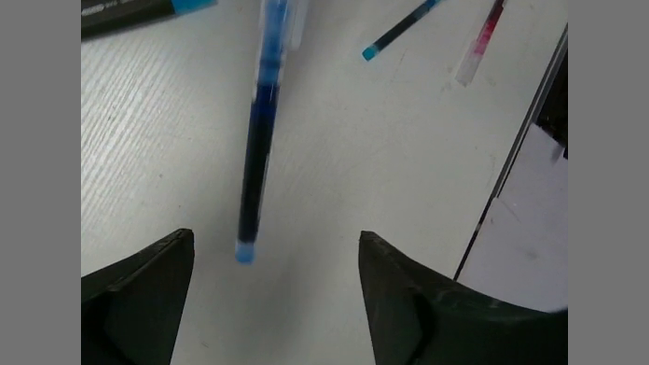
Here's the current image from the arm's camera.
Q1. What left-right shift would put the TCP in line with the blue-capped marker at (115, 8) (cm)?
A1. 11.1cm to the left

